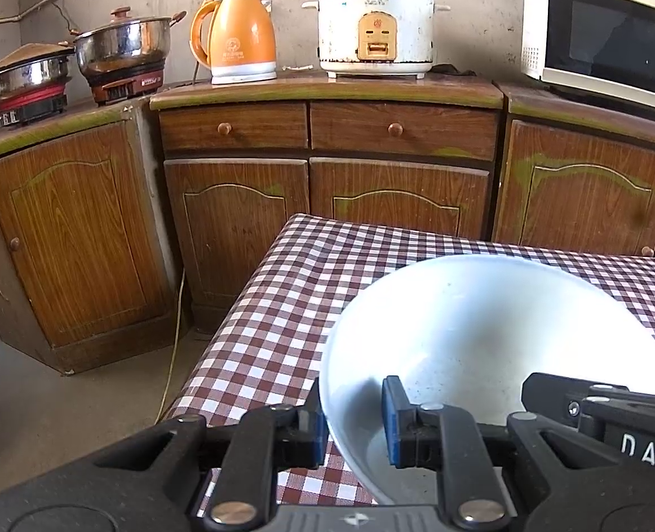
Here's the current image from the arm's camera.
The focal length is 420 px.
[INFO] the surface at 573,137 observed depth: 66.8 cm
